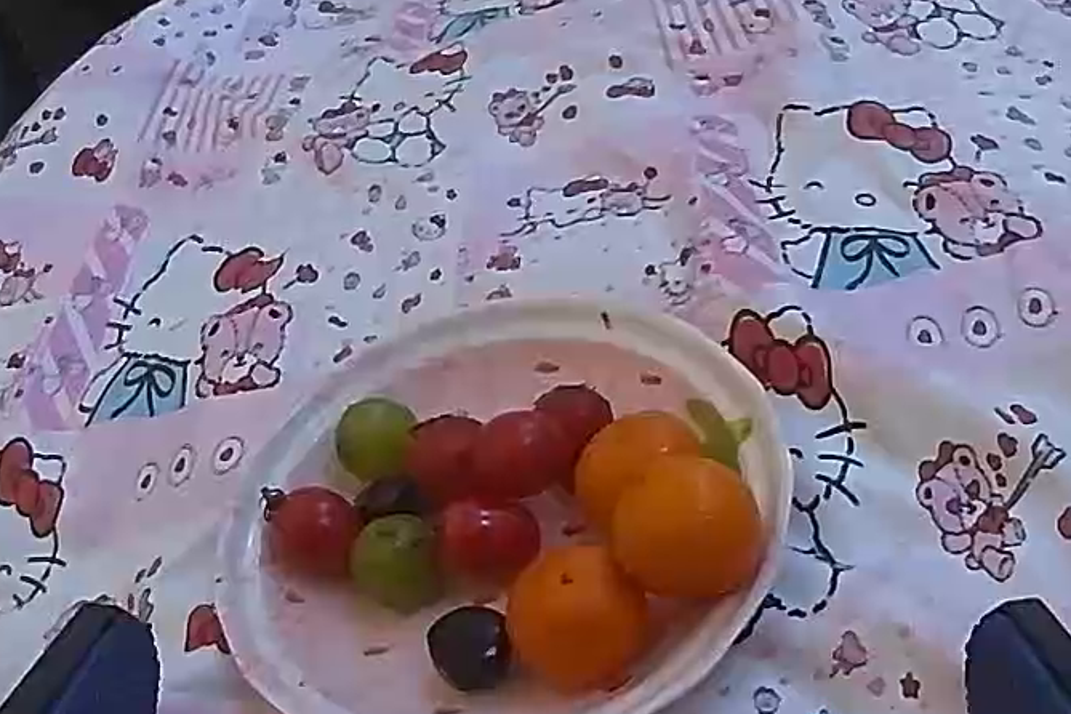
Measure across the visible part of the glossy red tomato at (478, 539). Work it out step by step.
Real size: about 3.4 cm
Opposite edges: (438, 538), (540, 542)
Size in the image = sqrt((540 - 438)^2 + (542 - 538)^2) = 102 px
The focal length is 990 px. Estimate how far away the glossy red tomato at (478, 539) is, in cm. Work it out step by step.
Distance = focal length * real size / size in the image = 990 * 3.4 / 102 = 33.0 cm
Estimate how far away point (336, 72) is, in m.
0.631
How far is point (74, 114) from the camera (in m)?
0.562
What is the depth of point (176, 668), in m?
0.303
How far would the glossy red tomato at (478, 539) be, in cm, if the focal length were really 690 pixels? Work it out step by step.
Distance = focal length * real size / size in the image = 690 * 3.4 / 102 = 23.0 cm
